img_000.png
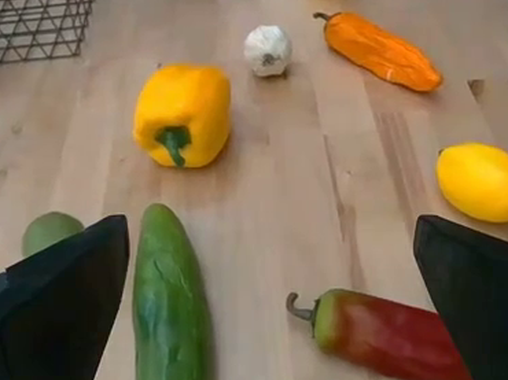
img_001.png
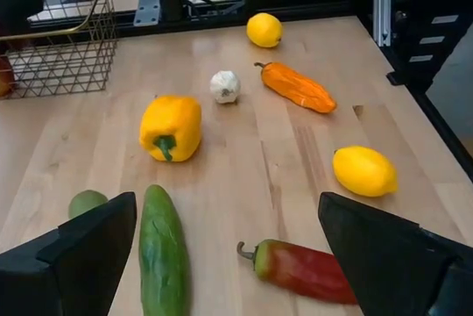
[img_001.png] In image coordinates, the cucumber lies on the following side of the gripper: left.
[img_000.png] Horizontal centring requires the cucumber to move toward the right.
